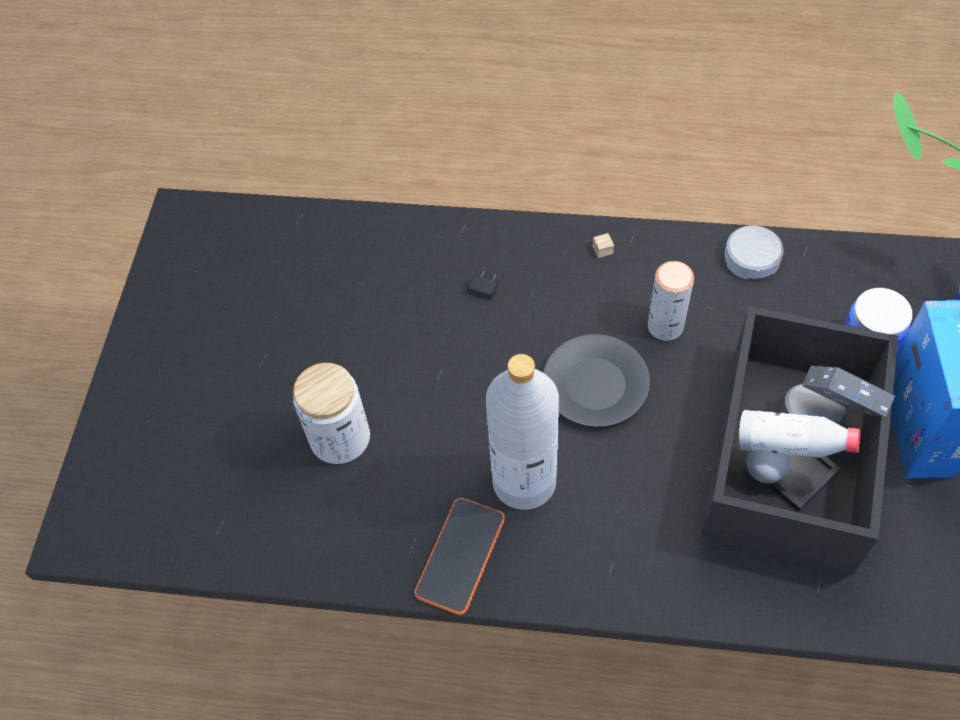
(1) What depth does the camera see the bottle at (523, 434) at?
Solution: 1.29 meters
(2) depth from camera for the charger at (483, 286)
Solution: 1.66 meters
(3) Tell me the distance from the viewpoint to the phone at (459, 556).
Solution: 1.44 meters
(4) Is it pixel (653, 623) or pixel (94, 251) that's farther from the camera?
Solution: pixel (94, 251)
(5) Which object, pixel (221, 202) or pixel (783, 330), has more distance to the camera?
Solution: pixel (221, 202)
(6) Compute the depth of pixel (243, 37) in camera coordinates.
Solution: 2.90 meters
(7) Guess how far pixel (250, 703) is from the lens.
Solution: 1.99 meters
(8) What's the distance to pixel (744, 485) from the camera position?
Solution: 1.48 meters
